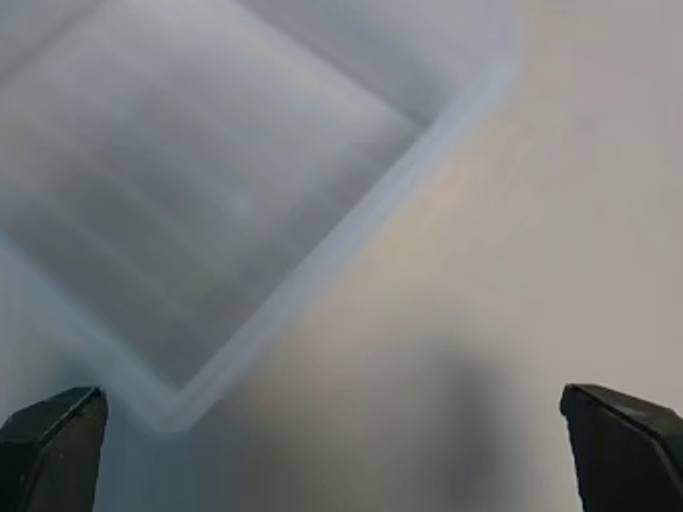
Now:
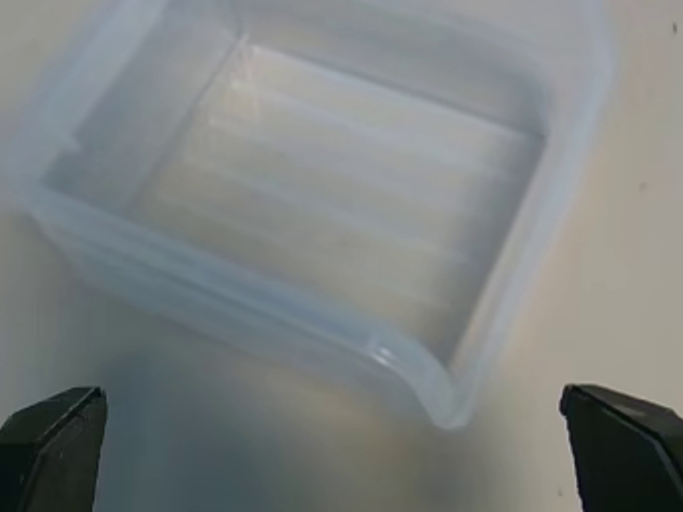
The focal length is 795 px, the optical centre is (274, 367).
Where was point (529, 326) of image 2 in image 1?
[456, 279]
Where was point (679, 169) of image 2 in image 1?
[625, 104]
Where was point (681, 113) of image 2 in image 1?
[629, 41]
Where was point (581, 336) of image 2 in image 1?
[513, 290]
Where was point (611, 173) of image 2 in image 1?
[551, 108]
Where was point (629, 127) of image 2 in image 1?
[572, 56]
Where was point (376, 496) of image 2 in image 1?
[283, 471]
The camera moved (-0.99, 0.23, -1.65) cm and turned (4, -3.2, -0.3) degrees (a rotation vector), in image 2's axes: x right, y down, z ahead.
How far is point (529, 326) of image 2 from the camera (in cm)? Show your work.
In image 1: (456, 279)
Lens distortion: small
Corrected for the turn = (456, 279) rotated by (-4, 3.2, 0.3) degrees = (503, 335)
Disparity in x = 503 - 529 = -26 px
Pixels from centre = 503 - 274 = 229 px
Depth = (focal length * move right - pixels from centre * move ahead) / disparity = (795 * (-0.99) - 229 * (-1.65)) / (-26) = (-787.05 - (-377.85)) / (-26) = -409.2 / (-26) = 15.7 cm
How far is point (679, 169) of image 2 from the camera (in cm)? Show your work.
In image 1: (625, 104)
Lens distortion: small
Corrected for the turn = (625, 104) rotated by (-4, 3.2, 0.3) degrees = (673, 160)
Disparity in y = 160 - 169 = -9 px, too small to triangulate
Depth by eye: about 16.3 cm
